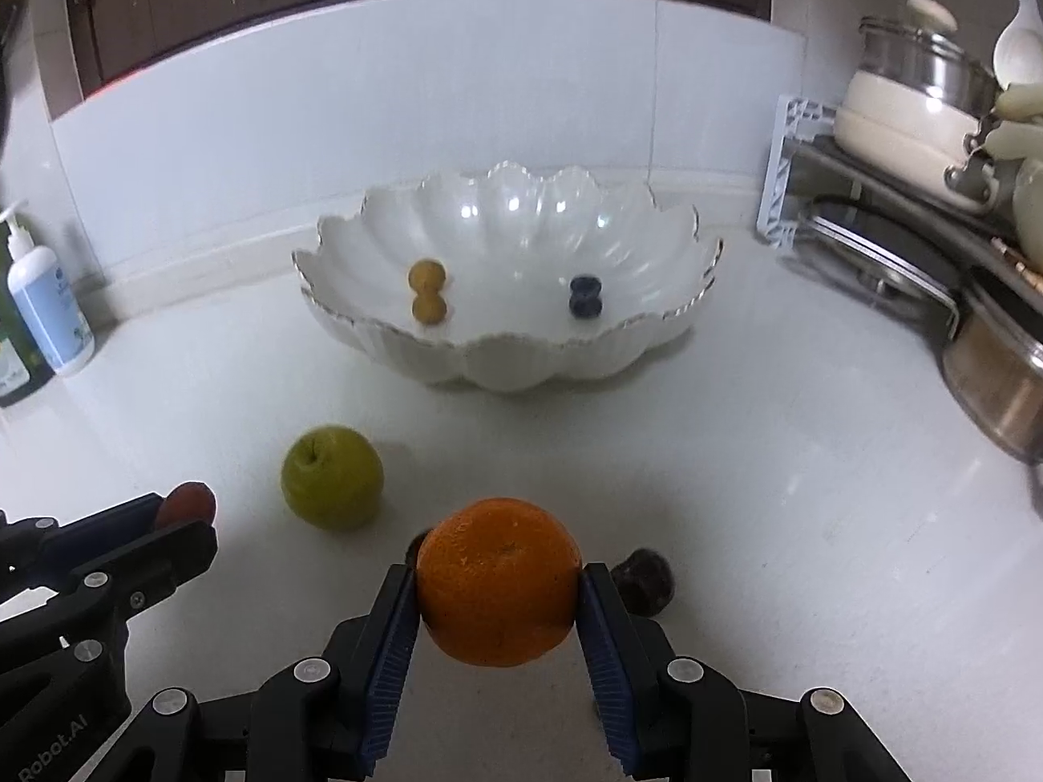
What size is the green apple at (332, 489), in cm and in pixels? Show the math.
Physical size ≈ 4.8 cm
Endpoints: (332, 424), (332, 532)
Size in pixels = 532 − 424 = 108 px
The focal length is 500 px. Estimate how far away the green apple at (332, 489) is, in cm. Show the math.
Depth = focal length × physical size / size in pixels = 500 × 4.8 / 108 = 22.2 cm
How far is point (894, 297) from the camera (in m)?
0.38
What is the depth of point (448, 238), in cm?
40.3
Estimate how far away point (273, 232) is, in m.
0.41
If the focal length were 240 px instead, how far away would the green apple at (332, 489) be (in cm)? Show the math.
Depth = focal length × physical size / size in pixels = 240 × 4.8 / 108 = 10.7 cm
